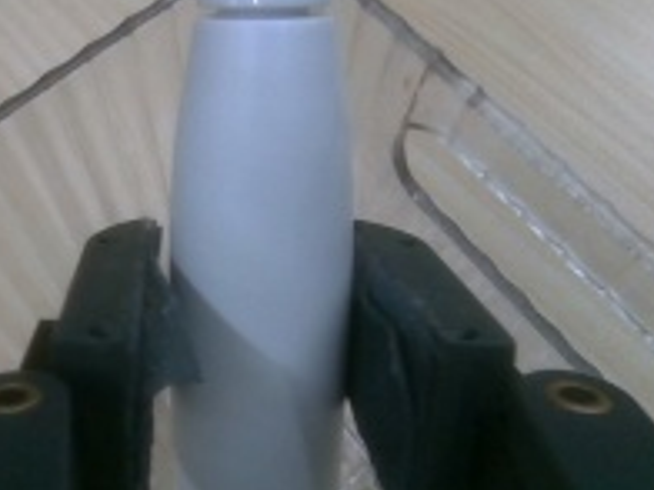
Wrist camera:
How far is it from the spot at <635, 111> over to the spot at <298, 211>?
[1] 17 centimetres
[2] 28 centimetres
[1] 17 centimetres
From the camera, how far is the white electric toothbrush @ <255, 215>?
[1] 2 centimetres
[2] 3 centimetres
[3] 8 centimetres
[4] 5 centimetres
[3] 8 centimetres
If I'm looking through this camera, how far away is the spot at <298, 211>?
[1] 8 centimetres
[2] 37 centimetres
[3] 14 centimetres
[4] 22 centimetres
[1] 8 centimetres
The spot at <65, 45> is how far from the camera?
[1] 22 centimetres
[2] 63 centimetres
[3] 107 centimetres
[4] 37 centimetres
[1] 22 centimetres
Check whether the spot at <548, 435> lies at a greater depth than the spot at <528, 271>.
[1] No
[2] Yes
[1] No
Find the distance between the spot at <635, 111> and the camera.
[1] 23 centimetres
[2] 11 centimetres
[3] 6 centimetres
[1] 23 centimetres
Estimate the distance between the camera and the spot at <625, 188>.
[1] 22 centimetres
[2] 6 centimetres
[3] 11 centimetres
[1] 22 centimetres
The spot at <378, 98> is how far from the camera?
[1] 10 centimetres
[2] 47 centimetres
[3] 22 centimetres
[3] 22 centimetres
